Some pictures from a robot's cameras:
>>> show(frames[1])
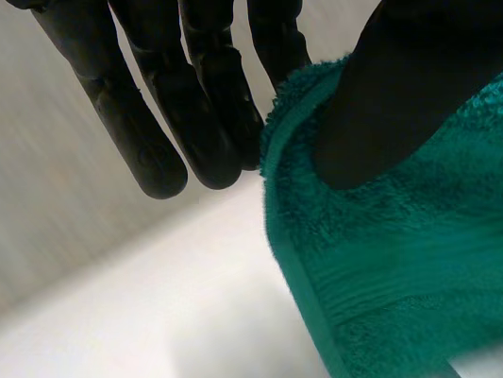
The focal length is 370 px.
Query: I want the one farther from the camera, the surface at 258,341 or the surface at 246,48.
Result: The surface at 246,48, by depth.
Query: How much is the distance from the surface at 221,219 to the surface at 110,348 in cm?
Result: About 21.4cm.
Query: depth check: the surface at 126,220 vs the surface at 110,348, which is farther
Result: I'd go with the surface at 126,220.
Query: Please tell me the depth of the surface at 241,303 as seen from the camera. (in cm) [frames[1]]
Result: I'd say 30.2cm.
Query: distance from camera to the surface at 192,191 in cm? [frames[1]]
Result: Estimated at 62.4cm.
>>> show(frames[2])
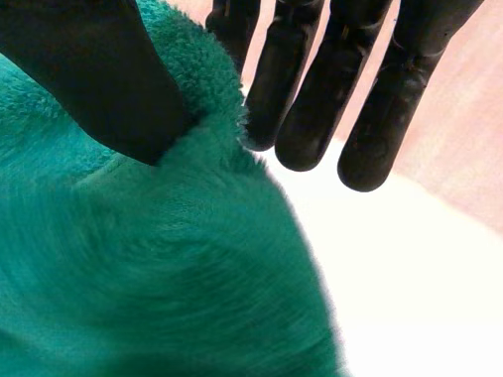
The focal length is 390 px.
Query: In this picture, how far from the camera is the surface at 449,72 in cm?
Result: Roughly 54.2cm.
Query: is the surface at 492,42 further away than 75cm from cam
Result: No.
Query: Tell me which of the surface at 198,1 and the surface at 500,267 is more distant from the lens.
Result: The surface at 198,1 is the farther one.
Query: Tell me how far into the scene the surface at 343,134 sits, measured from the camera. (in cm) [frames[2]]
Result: Estimated at 63.7cm.
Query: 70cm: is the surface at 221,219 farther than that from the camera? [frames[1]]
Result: No.
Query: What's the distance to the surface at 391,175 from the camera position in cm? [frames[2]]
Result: About 62.2cm from the camera.
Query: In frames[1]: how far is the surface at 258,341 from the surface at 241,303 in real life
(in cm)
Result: It comes to 5.3cm.
